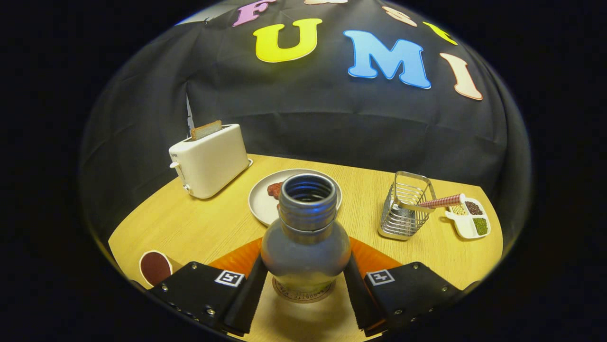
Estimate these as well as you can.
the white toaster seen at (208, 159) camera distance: 32.9cm
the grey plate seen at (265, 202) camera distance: 32.1cm
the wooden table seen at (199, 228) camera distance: 26.1cm
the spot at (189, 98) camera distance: 66.4cm
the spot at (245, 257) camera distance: 9.8cm
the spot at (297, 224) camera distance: 7.7cm
